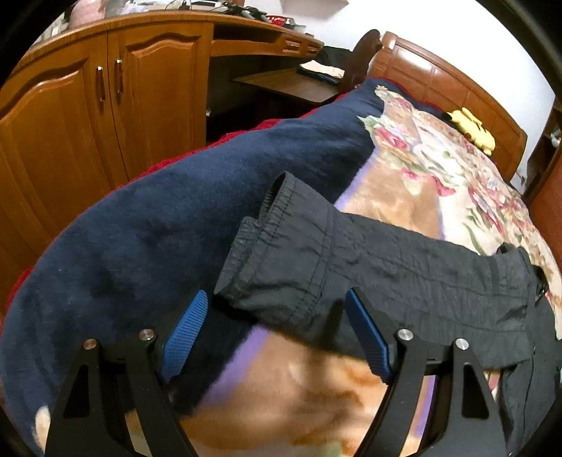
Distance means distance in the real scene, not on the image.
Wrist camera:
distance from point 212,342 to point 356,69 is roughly 104 cm
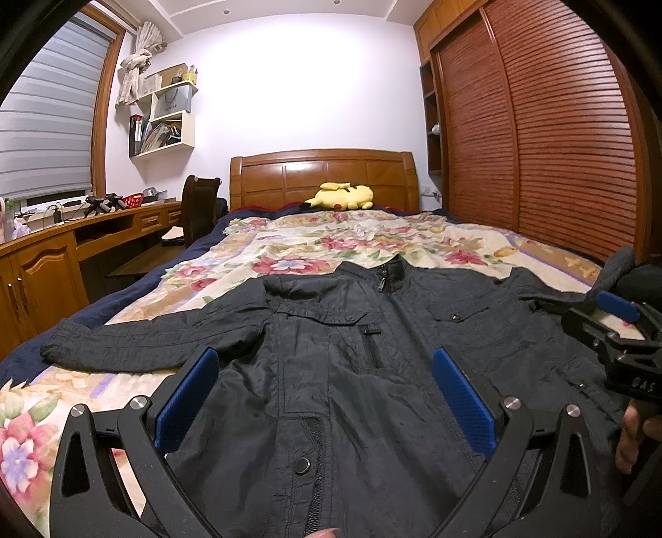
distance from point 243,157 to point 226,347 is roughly 184 cm
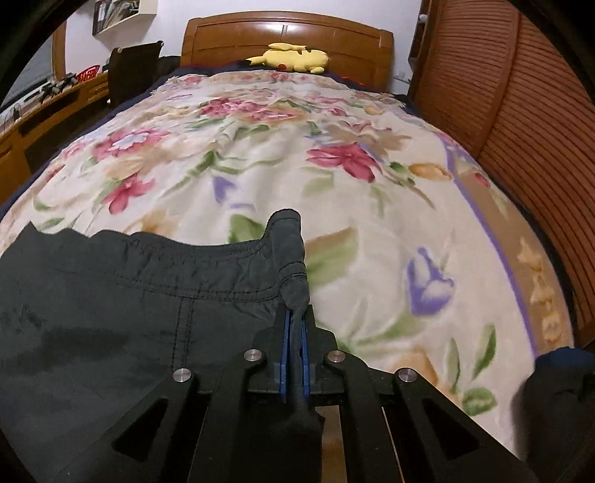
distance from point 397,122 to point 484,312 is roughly 58 cm
